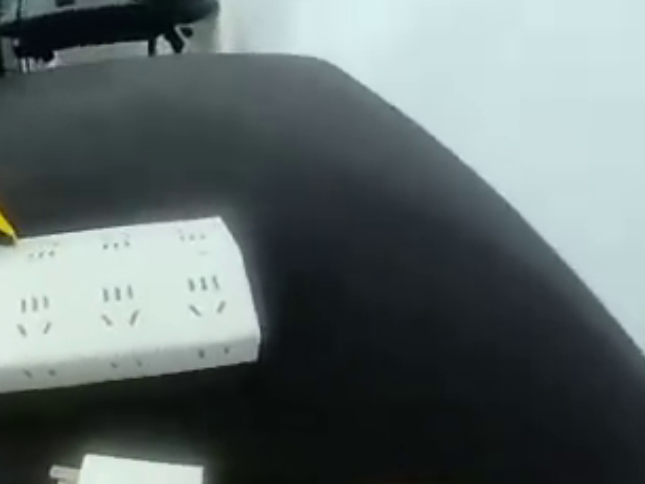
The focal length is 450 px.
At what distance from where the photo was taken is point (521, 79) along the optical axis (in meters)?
0.421

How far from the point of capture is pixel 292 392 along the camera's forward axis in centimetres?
22.3

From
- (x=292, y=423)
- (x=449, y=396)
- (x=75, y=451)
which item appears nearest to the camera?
(x=75, y=451)

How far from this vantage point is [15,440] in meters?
0.161

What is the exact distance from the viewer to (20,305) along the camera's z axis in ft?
0.613

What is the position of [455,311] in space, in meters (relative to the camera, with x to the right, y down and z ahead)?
(0.094, 0.046, 0.300)

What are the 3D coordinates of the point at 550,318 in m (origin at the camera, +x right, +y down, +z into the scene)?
(0.185, 0.054, 0.321)

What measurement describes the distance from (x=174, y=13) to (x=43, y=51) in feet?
1.358

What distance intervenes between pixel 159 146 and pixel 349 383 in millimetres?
291

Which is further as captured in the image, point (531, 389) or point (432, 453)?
point (531, 389)

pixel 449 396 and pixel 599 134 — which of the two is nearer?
pixel 449 396

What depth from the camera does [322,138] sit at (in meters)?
0.476

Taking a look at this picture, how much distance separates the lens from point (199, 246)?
0.244 m

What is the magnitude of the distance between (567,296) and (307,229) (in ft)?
0.768

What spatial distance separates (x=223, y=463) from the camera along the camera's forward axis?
183mm

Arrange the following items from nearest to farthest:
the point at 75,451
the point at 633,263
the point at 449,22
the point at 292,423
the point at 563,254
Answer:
the point at 75,451 → the point at 292,423 → the point at 633,263 → the point at 563,254 → the point at 449,22

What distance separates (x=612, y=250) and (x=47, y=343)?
0.442 m

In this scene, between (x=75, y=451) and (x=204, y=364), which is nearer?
(x=75, y=451)

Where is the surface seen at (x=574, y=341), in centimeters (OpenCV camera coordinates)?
(20.0, 6.9, 30.5)

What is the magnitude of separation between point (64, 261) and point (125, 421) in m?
0.096

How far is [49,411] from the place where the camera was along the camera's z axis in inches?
7.04

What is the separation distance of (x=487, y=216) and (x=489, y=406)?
8.84 inches

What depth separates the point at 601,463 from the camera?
22.1 cm
